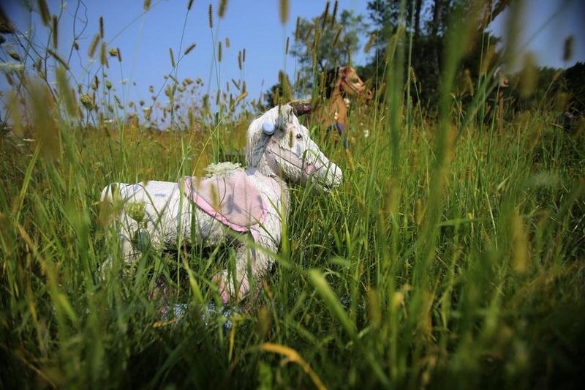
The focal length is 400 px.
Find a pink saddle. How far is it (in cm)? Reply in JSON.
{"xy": [228, 200], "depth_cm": 132.5}
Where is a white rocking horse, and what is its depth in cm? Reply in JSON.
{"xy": [226, 201], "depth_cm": 132.1}
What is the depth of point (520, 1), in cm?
75.8
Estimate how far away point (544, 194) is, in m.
1.72
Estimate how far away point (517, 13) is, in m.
0.76
